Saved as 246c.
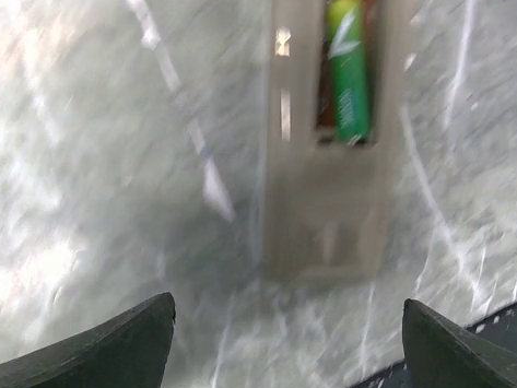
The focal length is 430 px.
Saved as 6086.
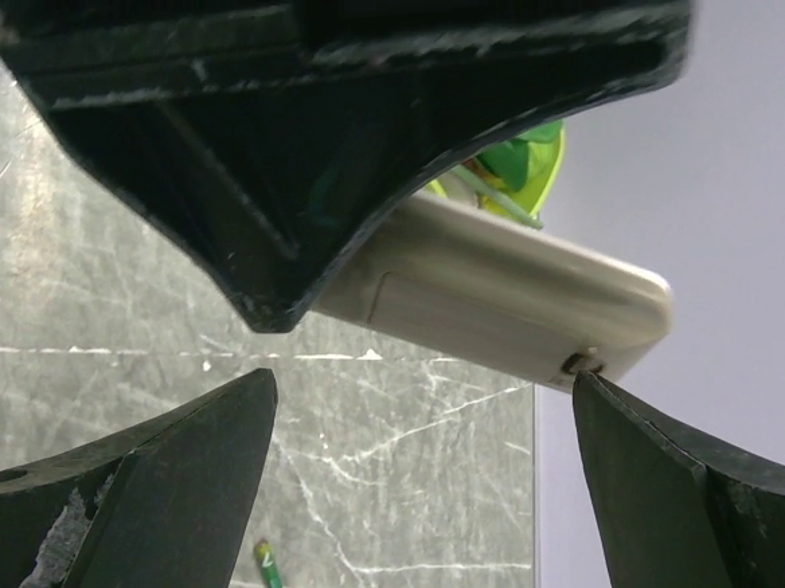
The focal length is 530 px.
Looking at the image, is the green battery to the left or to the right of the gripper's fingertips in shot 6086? Left.
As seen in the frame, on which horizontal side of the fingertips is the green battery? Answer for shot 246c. Right.
